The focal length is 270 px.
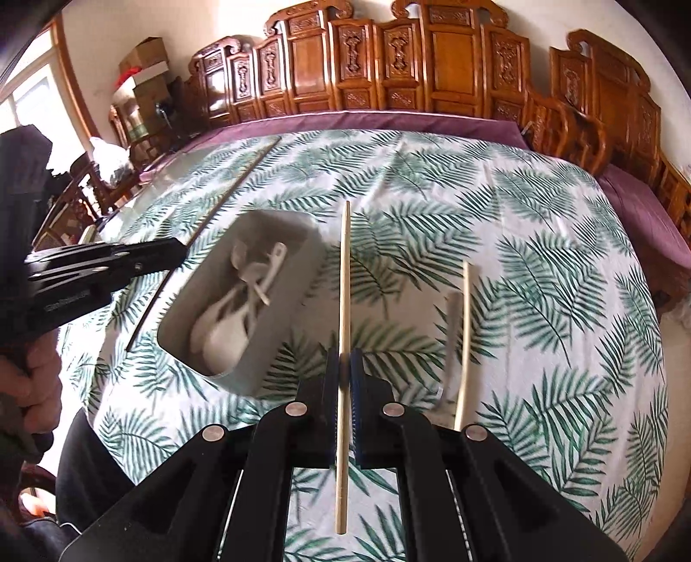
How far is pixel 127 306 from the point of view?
1.127 feet

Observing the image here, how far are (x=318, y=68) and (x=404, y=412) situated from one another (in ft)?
4.828

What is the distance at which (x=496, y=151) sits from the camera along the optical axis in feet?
1.466

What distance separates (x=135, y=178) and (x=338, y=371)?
6.548 ft

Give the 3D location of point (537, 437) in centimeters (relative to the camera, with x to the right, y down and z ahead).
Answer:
(17.2, 12.9, 16.4)

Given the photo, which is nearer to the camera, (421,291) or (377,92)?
(421,291)

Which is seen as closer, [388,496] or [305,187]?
[388,496]

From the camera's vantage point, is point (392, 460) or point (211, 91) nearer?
point (392, 460)

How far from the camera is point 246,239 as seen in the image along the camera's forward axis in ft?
1.112

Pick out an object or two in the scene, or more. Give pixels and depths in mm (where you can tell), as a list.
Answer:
- metal fork [449,346]: 234 mm
- palm-leaf tablecloth [540,260]: 273 mm
- pale chopstick [343,346]: 124 mm
- carved wooden bench [432,65]
- grey tray [285,311]: 259 mm

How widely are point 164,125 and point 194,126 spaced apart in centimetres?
27.0

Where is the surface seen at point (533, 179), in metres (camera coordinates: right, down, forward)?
(0.362, -0.215, 0.380)

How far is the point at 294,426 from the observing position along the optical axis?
0.237 feet

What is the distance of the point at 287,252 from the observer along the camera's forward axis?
13.15 inches

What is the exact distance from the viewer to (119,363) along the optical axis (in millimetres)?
275

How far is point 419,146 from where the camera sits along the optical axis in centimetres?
48.6

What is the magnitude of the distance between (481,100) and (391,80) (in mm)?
413

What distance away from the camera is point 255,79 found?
1.110 metres
